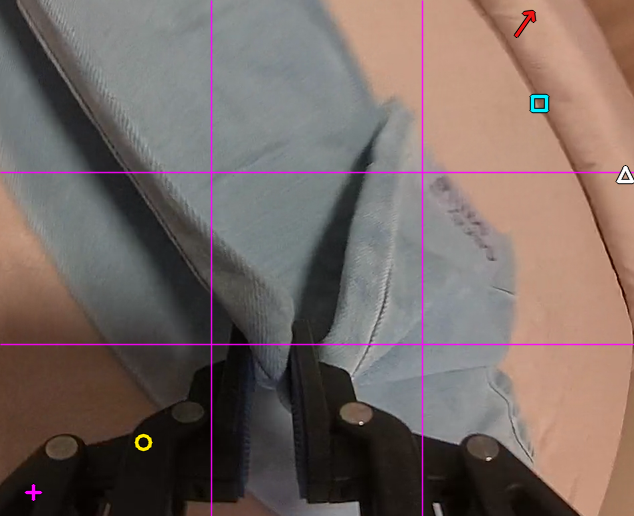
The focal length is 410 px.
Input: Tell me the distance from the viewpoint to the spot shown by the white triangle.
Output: Roughly 45.4 cm.
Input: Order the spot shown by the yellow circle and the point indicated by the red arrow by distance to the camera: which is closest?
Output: The spot shown by the yellow circle.
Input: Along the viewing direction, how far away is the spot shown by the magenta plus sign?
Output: Roughly 4.9 cm.
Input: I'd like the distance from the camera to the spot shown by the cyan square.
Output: Roughly 42.6 cm.
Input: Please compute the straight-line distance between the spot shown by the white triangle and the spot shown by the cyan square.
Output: Roughly 18.0 cm.
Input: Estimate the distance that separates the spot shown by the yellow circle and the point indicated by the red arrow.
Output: Roughly 57.1 cm.
